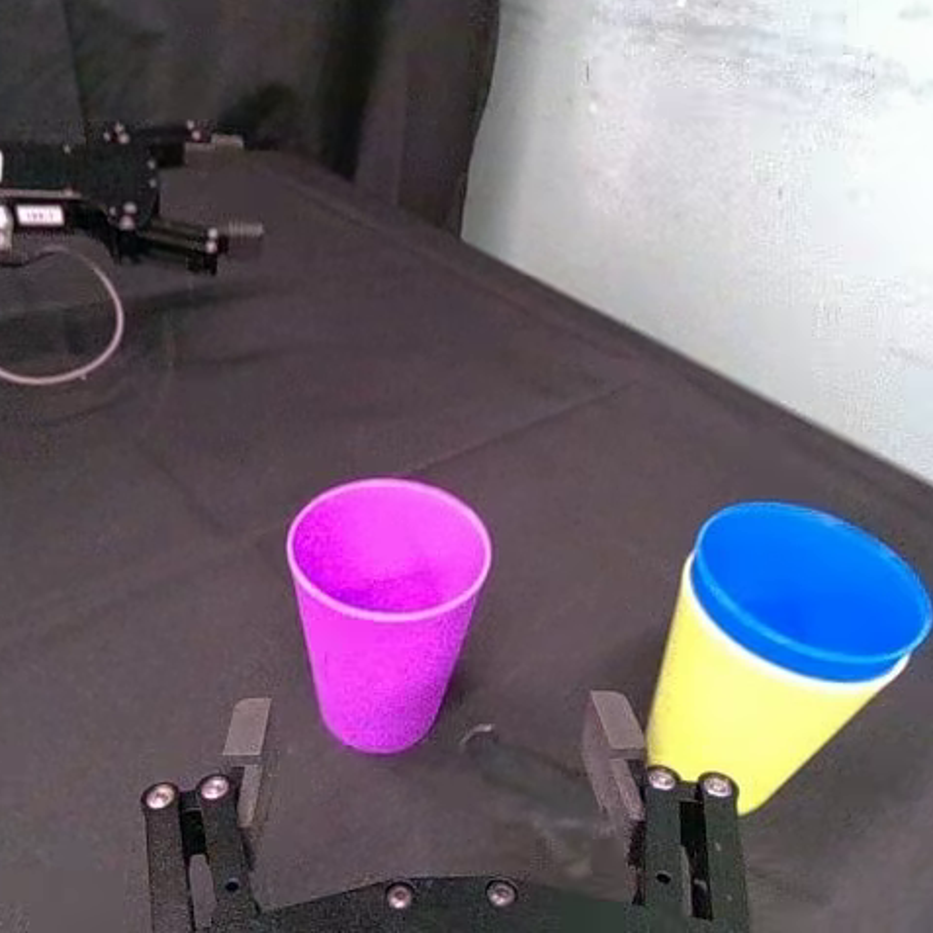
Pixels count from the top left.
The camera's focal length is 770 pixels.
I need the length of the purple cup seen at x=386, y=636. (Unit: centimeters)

Roughly 9.4 centimeters at its longest.

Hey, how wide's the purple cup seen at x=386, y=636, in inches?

That'd be about 2.3 inches.

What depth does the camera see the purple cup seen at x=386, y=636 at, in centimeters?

Its depth is about 22.2 centimeters.

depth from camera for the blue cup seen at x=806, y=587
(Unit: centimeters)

Looks like 25.0 centimeters.

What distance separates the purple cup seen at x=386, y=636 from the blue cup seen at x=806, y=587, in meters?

0.141 meters

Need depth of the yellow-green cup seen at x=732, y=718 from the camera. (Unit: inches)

The yellow-green cup seen at x=732, y=718 sits about 8.9 inches away.

